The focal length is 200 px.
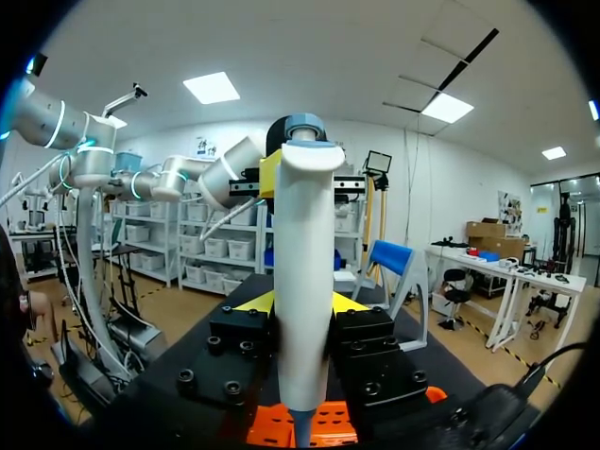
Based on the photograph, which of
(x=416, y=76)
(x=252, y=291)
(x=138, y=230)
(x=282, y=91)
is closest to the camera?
(x=252, y=291)

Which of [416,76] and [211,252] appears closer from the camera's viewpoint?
[416,76]

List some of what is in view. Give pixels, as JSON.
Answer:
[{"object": "pipette", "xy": [301, 283]}]

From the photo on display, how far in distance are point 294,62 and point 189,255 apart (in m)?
2.559

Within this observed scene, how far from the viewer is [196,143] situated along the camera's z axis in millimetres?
2814

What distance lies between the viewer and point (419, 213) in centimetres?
265.6

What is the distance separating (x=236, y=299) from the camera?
0.717 meters

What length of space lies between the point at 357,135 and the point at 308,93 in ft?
3.324

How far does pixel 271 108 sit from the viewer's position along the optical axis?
2.489 metres

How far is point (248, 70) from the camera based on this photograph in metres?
1.623

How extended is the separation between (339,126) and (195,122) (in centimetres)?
243.0

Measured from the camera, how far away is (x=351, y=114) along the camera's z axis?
2.516 metres

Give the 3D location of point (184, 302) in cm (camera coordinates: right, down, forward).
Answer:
(-138.4, 94.4, 197.7)

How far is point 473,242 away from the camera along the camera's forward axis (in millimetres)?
2430

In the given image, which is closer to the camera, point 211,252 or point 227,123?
point 211,252

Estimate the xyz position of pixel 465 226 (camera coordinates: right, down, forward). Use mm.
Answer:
(2884, 52, 2600)

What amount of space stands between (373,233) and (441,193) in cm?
142.6

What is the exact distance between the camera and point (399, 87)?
1662 millimetres
